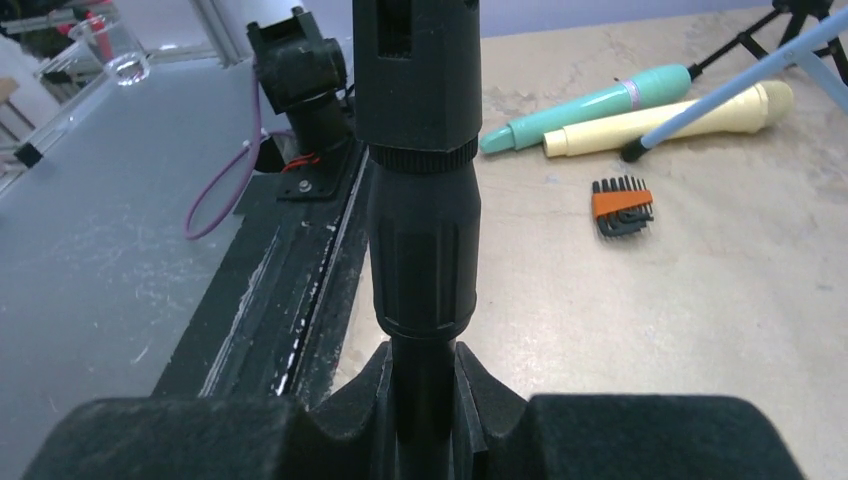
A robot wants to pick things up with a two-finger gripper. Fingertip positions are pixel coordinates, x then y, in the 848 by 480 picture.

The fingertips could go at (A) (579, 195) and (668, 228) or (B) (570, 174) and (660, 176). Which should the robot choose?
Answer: A

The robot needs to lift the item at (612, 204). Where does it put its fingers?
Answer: [[580, 210], [660, 208]]

